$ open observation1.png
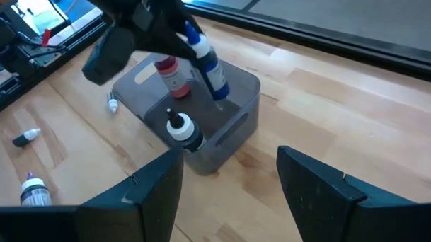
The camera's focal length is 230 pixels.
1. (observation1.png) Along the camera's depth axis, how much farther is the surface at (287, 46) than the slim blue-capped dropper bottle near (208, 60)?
Approximately 5.7 in.
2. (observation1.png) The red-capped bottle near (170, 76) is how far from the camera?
Approximately 14.4 in.
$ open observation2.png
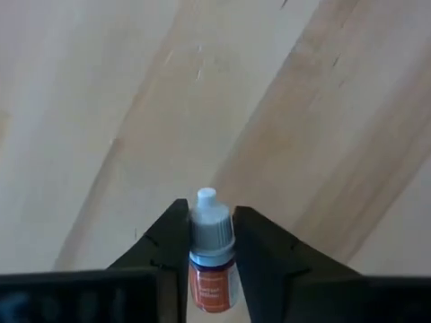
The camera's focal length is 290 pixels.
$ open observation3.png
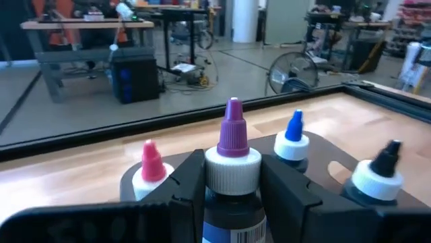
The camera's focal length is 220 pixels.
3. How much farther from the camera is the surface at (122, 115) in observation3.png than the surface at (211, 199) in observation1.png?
72.3 in.
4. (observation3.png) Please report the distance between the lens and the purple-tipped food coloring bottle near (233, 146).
Approximately 3.7 in.
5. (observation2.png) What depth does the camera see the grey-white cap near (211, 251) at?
Approximately 3.7 in.
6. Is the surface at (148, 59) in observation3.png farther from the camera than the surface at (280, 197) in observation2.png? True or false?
True.
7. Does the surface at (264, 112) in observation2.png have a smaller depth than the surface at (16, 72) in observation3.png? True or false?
True.
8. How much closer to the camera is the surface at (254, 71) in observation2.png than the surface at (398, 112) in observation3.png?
14.8 in.
